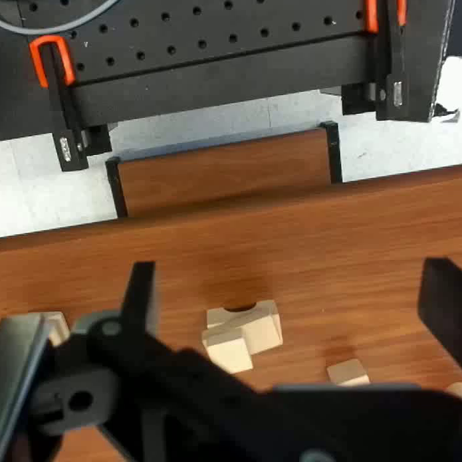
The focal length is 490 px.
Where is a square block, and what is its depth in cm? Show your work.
Location: (348, 372)
Opposite edges: (328, 377), (365, 370)
Apparent span = sqrt((365 - 328)^2 + (377 - 370)^2) = 38 px
Physical span: about 3.4 cm
Depth = focal length * physical span / apparent span = 490 * 3.4 / 38 = 43.8 cm
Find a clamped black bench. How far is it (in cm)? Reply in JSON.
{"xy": [209, 70], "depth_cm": 41.1}
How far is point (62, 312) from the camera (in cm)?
44.5
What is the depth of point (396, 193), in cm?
41.1
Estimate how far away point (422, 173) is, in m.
0.419
